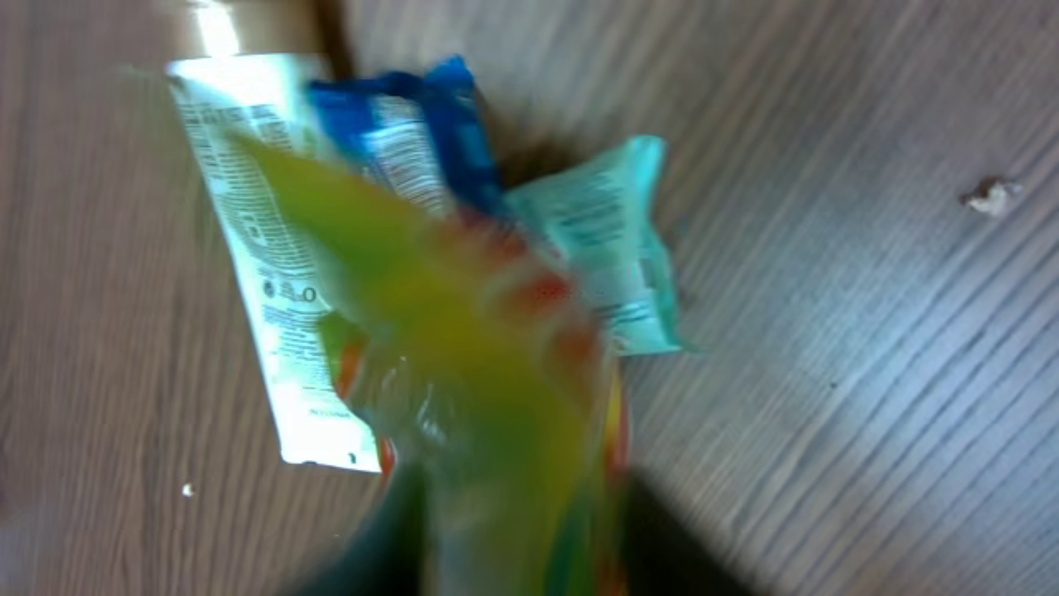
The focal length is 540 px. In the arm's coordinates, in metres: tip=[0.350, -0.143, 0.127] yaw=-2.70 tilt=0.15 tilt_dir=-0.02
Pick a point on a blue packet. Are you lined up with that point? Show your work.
Blue packet: pixel (399, 116)
Where the gripper would land: (565, 293)
Gap right in the image: about -0.055 m
Gap up in the image: about 0.059 m
Image right, in the arm's axes = (cos(yaw), sin(yaw)) = (cos(-2.70), sin(-2.70)) = (-0.904, -0.427)
Image up, in the arm's axes = (-sin(yaw), cos(yaw)) = (0.427, -0.904)
Move = gap right * image right + gap up * image up = -0.055 * (-0.904, -0.427) + 0.059 * (0.427, -0.904) = (0.075, -0.030) m
Target = tip + move = (0.350, -0.143) + (0.075, -0.030) = (0.425, -0.173) m
Distance to move = sqrt(0.075^2 + (-0.030)^2) = 0.081 m
Lined up (within 0.02 m)? 0.081 >= 0.02, so no
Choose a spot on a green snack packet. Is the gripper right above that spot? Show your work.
Green snack packet: pixel (583, 209)
Where the gripper would land: (565, 293)
Gap right in the image: about 0.005 m
Gap up in the image: about 0.029 m
Image right, in the arm's axes = (cos(yaw), sin(yaw)) = (cos(-2.70), sin(-2.70)) = (-0.904, -0.427)
Image up, in the arm's axes = (-sin(yaw), cos(yaw)) = (0.427, -0.904)
Move = gap right * image right + gap up * image up = 0.005 * (-0.904, -0.427) + 0.029 * (0.427, -0.904) = (0.008, -0.028) m
Target = tip + move = (0.350, -0.143) + (0.008, -0.028) = (0.358, -0.171) m
Distance to move = sqrt(0.008^2 + (-0.028)^2) = 0.029 m
Lined up (within 0.02 m)? 0.029 >= 0.02, so no
